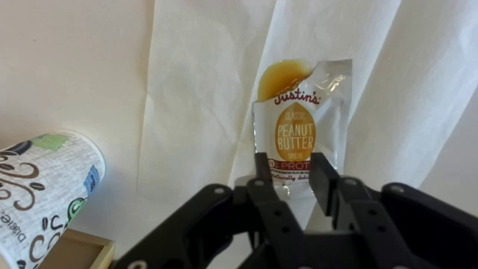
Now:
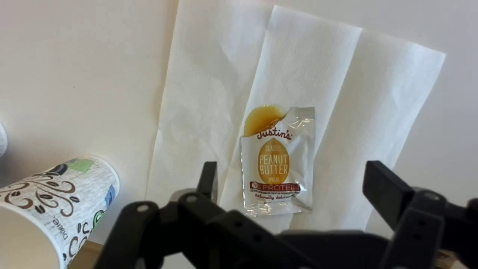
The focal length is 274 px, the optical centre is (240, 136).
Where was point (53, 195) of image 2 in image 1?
[4, 183]
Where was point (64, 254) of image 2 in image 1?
[21, 261]
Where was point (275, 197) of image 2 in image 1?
[296, 177]
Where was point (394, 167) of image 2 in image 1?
[450, 137]
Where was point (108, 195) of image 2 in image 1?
[88, 178]
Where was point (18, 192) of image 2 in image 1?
out of view
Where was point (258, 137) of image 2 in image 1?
[276, 102]
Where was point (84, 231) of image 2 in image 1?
[54, 226]
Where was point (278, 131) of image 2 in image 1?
[301, 94]
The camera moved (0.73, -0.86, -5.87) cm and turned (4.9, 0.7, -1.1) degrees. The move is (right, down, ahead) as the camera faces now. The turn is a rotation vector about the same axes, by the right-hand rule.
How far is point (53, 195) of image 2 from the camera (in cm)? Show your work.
Match in image 1: (4, 183)
Lens distortion: small
Corrected for the turn = (4, 183) rotated by (-4.9, -0.7, 1.1) degrees = (-7, 203)
Shift in x = -7 − 53 = -60 px
Pixels from centre = -7 − 240 = -247 px
Depth = (focal length × move right − pixels from centre × move ahead) / shift = (274 × 0.73 − (-247) × (-5.87)) / (-60) = (200.02 − 1449.89) / (-60) = -1249.87 / (-60) = 20.8 cm
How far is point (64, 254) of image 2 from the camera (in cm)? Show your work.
Match in image 1: (21, 261)
Lens distortion: small
Corrected for the turn = (21, 261) rotated by (-4.9, -0.7, 1.1) degrees = (3, 287)
Shift in x = 3 − 64 = -61 px
Pixels from centre = 3 − 240 = -237 px
Depth = (focal length × move right − pixels from centre × move ahead) / shift = (274 × 0.73 − (-237) × (-5.87)) / (-61) = (200.02 − 1391.19) / (-61) = -1191.17 / (-61) = 19.5 cm
